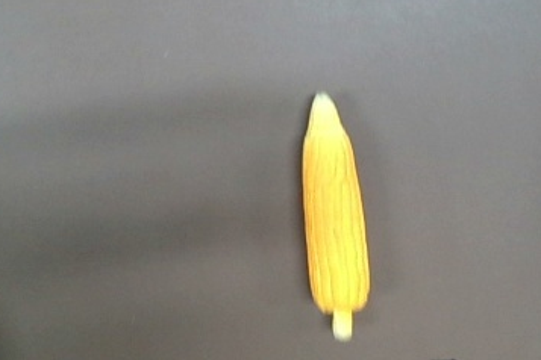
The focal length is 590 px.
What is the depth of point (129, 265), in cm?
52.0
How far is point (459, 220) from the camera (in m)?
0.511
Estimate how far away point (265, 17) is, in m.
0.475
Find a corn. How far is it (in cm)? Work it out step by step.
Pixel: (332, 192)
Edges: (323, 94), (345, 340)
Size in the image = sqrt((345 - 323)^2 + (340 - 94)^2) = 247 px
Actual size: about 21.6 cm
Depth = focal length * actual size / size in the image = 590 * 21.6 / 247 = 51.6 cm
